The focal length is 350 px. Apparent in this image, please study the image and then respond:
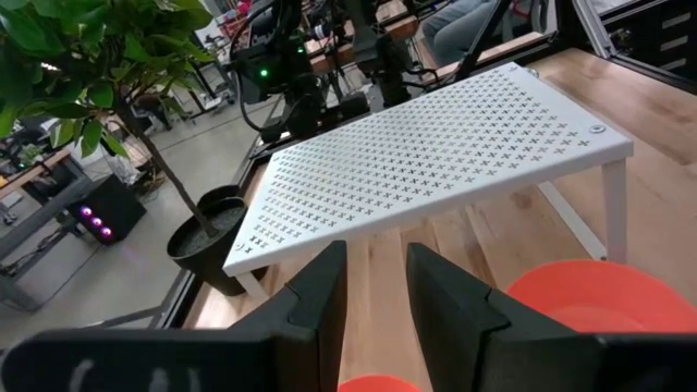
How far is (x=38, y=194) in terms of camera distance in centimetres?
344.1

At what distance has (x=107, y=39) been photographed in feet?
1.011

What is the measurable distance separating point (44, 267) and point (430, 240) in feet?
12.388

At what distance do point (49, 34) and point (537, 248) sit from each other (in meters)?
0.469

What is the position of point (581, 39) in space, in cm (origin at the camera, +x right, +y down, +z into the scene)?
(43.7, -30.2, 66.3)

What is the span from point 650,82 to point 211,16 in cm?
58.6

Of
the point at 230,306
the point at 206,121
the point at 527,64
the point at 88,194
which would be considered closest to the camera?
the point at 230,306

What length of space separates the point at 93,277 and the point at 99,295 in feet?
1.357

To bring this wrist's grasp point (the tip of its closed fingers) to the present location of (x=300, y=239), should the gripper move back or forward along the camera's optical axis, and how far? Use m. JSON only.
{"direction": "forward", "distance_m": 0.181}

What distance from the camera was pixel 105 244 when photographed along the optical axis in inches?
128.65

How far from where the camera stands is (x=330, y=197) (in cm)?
32.3

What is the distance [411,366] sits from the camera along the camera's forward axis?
311mm

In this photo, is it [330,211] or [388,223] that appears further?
[330,211]

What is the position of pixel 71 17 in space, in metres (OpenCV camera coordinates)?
(-0.221, -0.143, 0.275)

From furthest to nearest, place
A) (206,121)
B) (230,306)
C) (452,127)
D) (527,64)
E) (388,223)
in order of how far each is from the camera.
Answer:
(206,121)
(527,64)
(230,306)
(452,127)
(388,223)

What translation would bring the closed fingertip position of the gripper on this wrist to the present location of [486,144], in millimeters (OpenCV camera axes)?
(102, -64, 181)

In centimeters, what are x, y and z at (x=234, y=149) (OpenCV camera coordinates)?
(-121.9, -51.1, 368.9)

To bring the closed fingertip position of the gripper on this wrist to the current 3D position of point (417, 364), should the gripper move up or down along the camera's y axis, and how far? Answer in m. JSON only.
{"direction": "down", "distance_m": 0.128}

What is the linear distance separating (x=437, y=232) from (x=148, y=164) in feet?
14.447

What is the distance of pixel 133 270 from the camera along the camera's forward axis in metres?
2.629

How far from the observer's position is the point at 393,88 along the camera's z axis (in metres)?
0.745

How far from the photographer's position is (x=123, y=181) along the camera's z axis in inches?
141.39

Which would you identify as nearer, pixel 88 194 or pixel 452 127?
pixel 452 127

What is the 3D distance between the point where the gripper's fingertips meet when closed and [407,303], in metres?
0.278

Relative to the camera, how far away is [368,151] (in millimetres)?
366

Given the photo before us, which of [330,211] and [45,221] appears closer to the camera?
[330,211]

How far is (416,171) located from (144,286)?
2.606 meters
